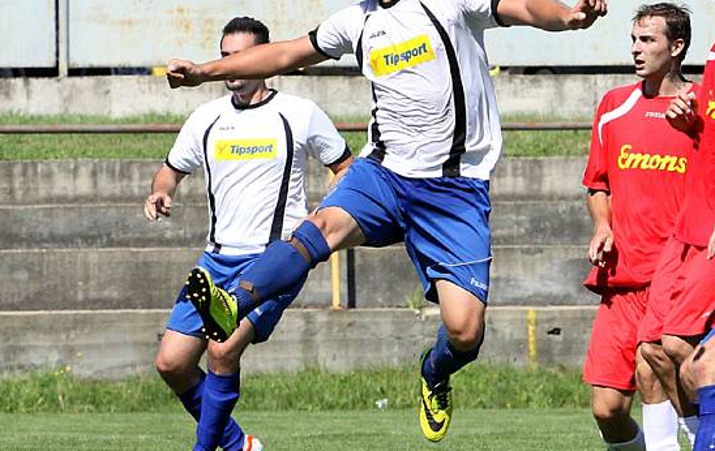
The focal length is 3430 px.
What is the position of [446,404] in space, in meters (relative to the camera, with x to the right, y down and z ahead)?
(0.44, 0.88, 16.83)

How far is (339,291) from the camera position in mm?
35000

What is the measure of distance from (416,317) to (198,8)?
12.2 metres

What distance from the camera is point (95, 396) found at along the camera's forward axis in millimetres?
32777

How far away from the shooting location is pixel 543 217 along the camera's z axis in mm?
37911

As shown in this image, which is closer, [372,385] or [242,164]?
[242,164]

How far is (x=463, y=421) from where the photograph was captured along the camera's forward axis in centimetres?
2874

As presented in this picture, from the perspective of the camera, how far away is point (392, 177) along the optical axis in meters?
15.5

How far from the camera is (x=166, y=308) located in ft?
116

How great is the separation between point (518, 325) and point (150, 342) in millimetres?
3647

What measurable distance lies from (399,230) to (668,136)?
4.45 feet

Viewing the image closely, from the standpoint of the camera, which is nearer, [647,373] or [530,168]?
[647,373]

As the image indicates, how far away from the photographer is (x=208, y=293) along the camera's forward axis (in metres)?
13.5

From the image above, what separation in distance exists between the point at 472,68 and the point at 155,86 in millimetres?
29462

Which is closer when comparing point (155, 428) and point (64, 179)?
point (155, 428)

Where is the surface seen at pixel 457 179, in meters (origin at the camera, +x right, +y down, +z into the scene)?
(0.45, -0.21, 15.51)

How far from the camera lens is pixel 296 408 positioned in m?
32.6

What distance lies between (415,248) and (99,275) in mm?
20510

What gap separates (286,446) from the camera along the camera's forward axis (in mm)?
24125

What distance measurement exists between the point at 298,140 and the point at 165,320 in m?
14.6

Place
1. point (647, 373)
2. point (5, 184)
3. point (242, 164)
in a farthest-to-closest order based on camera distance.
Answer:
point (5, 184), point (242, 164), point (647, 373)

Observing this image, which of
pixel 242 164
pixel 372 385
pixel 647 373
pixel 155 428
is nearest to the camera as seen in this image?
pixel 647 373

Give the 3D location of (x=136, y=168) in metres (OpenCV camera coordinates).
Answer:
(-2.55, -0.65, 39.59)
